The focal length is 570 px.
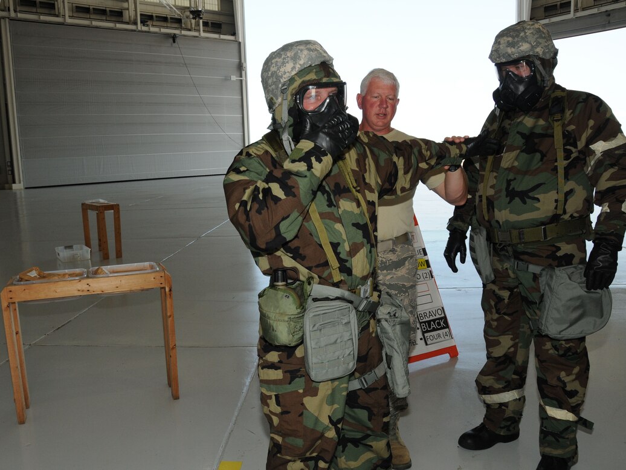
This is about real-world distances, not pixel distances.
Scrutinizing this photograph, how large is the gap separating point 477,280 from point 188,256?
12.8ft

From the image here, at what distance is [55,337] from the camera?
478 cm

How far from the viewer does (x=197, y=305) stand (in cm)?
561

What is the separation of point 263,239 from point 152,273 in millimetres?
1756

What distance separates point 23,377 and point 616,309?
481cm

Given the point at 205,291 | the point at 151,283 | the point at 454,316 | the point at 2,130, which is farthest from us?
the point at 2,130

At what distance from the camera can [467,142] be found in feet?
8.54

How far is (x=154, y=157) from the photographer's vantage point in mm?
24425

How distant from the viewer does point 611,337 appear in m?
4.43

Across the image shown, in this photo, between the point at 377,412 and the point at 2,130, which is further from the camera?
the point at 2,130

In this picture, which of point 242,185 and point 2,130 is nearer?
point 242,185

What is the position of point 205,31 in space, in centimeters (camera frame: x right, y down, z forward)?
(-488, -924, 2578)

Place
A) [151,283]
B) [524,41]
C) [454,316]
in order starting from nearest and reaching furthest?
[524,41] < [151,283] < [454,316]

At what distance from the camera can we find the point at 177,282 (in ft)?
21.4

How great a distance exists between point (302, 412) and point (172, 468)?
3.81 ft

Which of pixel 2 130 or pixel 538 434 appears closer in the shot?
pixel 538 434

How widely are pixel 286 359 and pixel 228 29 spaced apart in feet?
87.7

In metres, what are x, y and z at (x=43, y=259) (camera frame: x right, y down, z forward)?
(-3.71, 0.34, 7.76)

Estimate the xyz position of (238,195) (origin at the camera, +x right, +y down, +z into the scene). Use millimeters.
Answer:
(-254, -135, 1925)

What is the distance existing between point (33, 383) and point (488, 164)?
3.30m

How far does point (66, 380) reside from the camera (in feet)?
12.9

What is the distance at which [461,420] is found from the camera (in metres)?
3.27

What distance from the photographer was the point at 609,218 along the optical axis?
259 cm
